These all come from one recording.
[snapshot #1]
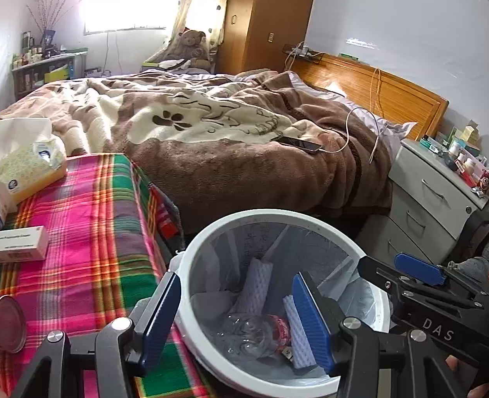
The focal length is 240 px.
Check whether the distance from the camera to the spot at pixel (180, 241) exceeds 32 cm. yes
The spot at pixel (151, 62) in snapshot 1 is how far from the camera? 196.7 cm
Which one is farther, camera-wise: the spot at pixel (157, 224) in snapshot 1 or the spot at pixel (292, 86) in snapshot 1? the spot at pixel (292, 86) in snapshot 1
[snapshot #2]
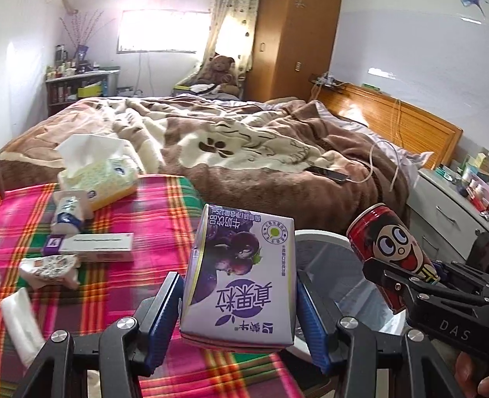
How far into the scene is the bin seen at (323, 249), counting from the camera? 40.4 cm
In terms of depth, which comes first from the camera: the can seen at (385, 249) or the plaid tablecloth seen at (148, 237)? the can
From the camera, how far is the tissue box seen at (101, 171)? 35.2 cm
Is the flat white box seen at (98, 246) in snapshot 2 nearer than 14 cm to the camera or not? no
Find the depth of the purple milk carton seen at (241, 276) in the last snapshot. 10.4 cm
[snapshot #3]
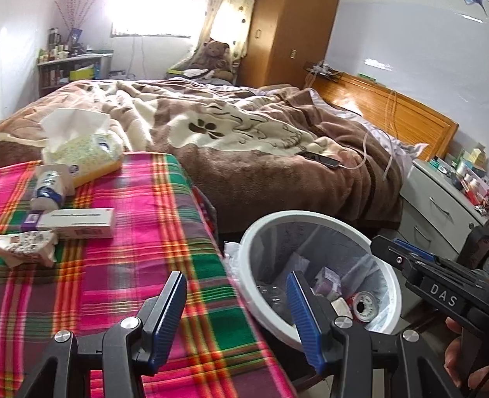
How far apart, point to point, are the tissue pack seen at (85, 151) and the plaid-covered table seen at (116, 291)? 23.8 cm
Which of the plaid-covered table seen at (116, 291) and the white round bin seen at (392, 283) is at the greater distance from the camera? the white round bin
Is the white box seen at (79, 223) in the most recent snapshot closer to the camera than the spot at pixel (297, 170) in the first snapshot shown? yes
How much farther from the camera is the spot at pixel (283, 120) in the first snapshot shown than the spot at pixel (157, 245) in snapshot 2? 57.6 cm
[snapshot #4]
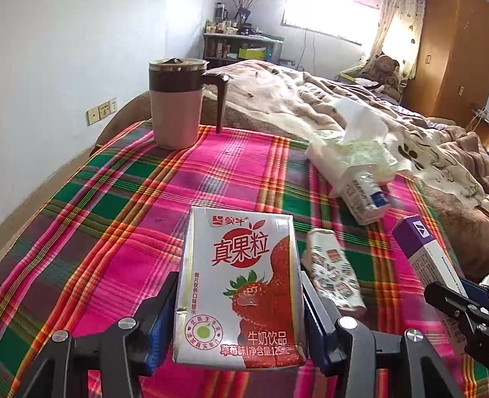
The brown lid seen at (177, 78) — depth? 28.8 cm
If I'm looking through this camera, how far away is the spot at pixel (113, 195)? 25.5 cm
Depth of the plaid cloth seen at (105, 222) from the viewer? 22.3 cm
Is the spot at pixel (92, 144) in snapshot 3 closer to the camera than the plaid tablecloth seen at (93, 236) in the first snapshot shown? no
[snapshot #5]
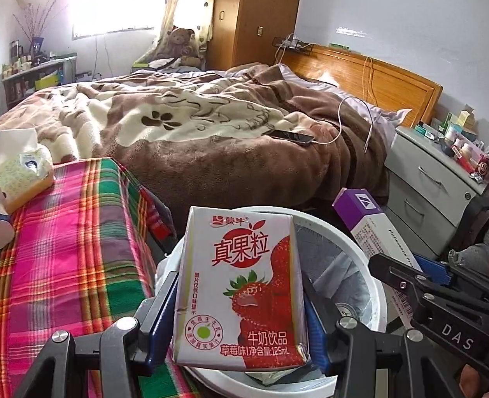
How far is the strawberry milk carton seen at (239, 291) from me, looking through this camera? 9.0 cm
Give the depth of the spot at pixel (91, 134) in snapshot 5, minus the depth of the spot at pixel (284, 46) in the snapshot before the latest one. -165.0 cm
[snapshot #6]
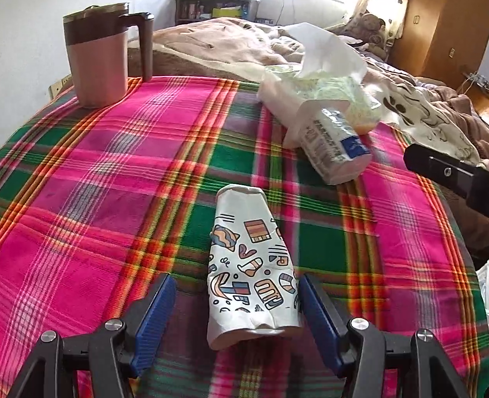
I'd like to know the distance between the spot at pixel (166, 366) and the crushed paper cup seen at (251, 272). 6.6 cm
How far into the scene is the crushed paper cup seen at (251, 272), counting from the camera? 10.5 cm
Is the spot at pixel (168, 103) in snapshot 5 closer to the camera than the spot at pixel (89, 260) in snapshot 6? no
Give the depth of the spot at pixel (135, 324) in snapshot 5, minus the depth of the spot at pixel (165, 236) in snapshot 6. -7.6 cm
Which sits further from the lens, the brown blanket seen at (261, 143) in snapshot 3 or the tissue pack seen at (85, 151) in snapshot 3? the brown blanket
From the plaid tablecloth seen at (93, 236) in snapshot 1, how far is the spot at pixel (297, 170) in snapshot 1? 53.0 cm
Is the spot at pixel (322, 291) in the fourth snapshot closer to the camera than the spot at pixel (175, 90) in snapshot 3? yes
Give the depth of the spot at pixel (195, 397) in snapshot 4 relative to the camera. 11.8 cm
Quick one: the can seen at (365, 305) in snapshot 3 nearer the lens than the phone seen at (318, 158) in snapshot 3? yes
